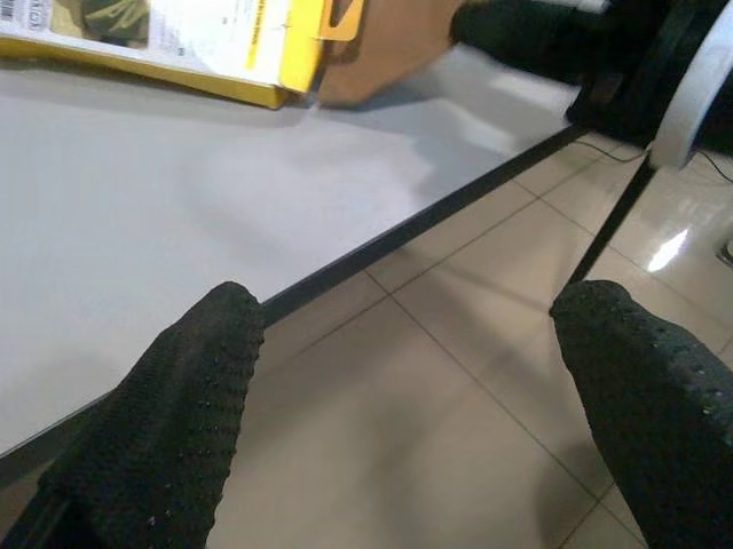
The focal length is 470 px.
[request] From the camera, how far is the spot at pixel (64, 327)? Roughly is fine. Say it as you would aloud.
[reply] fifteen centimetres
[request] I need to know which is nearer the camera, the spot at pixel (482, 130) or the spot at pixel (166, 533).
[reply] the spot at pixel (166, 533)
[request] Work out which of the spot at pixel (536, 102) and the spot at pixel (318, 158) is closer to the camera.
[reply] the spot at pixel (318, 158)
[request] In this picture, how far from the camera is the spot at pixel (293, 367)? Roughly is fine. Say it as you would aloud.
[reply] eighty-eight centimetres
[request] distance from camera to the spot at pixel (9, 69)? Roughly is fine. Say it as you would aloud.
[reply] twenty-four centimetres
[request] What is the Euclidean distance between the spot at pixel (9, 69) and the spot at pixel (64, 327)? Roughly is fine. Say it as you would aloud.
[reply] eighteen centimetres
